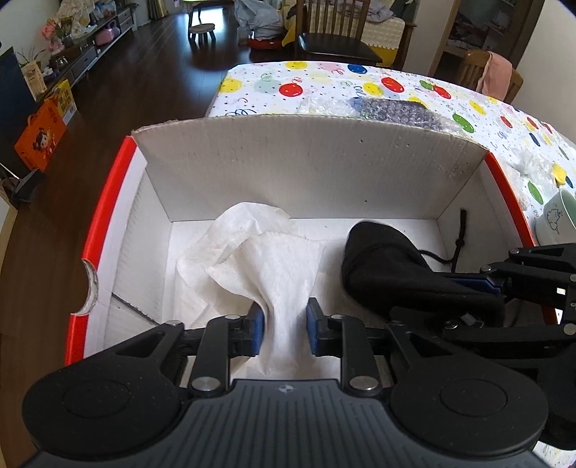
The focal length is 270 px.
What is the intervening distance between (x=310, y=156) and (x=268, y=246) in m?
0.081

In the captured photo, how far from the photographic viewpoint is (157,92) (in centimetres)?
159.4

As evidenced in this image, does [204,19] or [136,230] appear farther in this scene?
[204,19]

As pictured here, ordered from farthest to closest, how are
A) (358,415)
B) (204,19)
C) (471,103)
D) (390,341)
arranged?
(204,19) > (471,103) > (390,341) > (358,415)

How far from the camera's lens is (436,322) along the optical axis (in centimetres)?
12.6

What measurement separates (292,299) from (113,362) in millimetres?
89

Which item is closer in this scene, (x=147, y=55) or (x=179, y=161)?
(x=179, y=161)

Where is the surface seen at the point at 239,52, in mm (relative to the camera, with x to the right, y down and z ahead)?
(-393, -1641, 1931)

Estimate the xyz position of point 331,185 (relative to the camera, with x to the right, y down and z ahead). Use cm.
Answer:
(3.8, -4.3, 21.2)

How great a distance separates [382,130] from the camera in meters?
0.167

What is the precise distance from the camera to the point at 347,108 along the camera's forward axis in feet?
1.135

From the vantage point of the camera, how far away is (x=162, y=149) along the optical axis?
0.163 m

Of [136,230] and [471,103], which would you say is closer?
[136,230]

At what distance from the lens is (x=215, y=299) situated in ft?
0.493

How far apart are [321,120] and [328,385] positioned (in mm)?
152

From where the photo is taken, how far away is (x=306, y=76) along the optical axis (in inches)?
15.19

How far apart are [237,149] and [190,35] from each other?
3094 millimetres

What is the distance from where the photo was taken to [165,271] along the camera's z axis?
0.707 ft

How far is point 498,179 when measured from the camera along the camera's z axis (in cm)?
16.1

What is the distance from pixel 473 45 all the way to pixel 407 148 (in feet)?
11.870

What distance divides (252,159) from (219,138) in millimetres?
29

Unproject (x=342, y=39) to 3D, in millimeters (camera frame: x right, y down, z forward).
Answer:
(346, -1199, 1256)

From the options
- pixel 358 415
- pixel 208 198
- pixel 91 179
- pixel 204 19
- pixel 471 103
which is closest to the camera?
pixel 358 415
